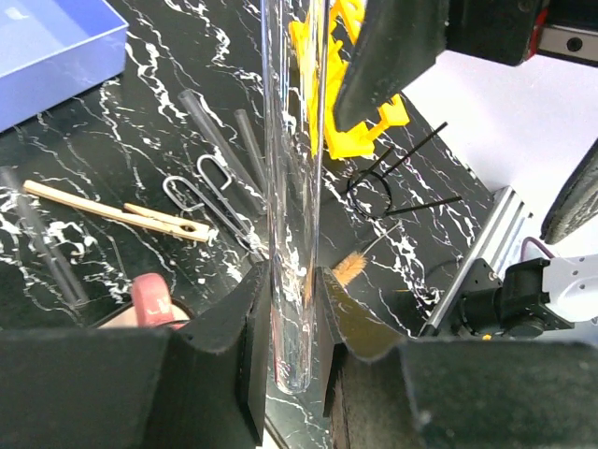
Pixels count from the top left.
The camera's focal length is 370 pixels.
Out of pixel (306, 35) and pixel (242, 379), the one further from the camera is pixel (306, 35).
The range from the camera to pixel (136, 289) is 27 cm.
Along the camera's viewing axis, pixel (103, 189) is 38 cm out.
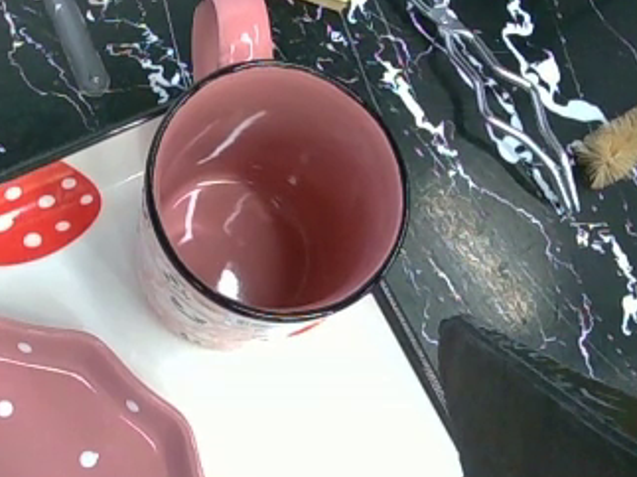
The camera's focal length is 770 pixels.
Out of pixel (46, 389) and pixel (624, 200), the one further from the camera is pixel (624, 200).
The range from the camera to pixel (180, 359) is 34 cm.
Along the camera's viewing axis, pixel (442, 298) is 38 cm out.
